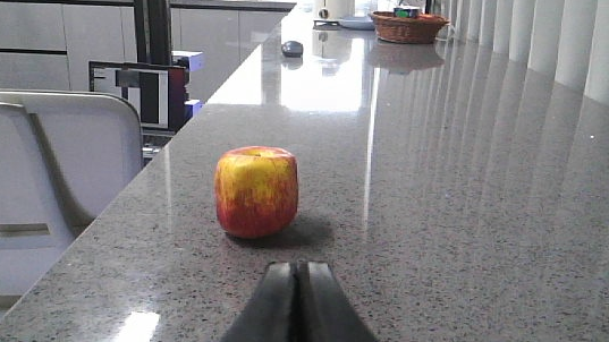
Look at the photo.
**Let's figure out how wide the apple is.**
Close to 6 centimetres.

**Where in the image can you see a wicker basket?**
column 408, row 27

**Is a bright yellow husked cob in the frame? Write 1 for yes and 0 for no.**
0

